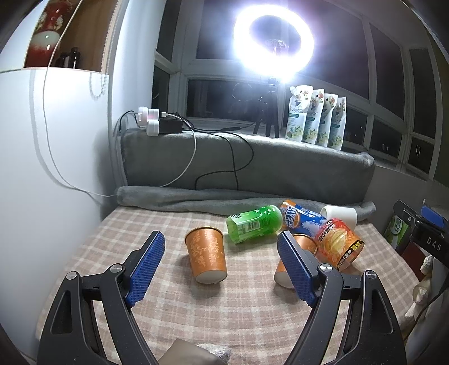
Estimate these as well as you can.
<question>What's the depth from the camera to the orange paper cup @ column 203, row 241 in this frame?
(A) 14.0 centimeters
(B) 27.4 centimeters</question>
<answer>(B)</answer>
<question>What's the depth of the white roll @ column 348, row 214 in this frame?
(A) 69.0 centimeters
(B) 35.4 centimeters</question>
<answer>(B)</answer>
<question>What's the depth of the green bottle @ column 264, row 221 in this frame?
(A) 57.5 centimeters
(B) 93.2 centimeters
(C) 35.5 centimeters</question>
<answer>(C)</answer>
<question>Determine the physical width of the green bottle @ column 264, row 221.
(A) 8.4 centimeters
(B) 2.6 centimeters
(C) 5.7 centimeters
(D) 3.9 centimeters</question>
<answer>(C)</answer>
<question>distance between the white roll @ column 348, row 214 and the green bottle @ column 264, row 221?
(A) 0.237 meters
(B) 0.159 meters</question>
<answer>(A)</answer>
